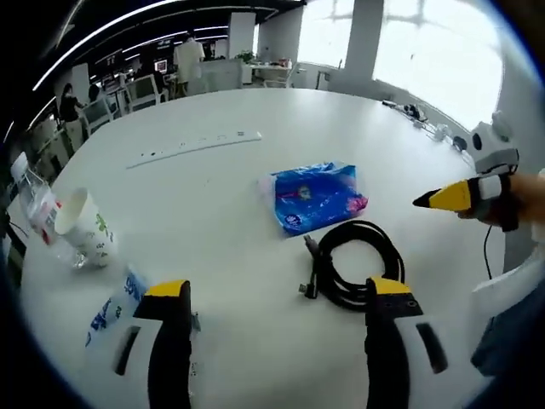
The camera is 0.169 m above the work surface.
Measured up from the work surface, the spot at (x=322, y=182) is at 0.022 m.
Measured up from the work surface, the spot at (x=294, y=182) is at 0.031 m.
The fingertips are 0.044 m off the work surface.
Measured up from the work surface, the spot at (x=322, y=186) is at 0.017 m.
